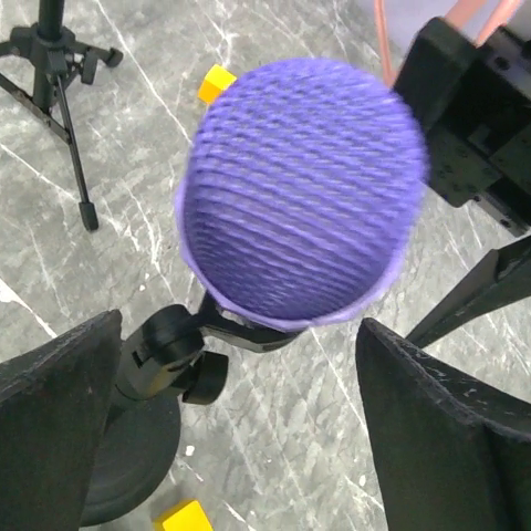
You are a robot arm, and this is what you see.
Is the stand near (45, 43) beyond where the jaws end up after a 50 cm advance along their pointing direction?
no
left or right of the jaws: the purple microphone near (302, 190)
right
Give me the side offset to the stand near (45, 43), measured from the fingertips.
Looks like 13.2 cm to the left.
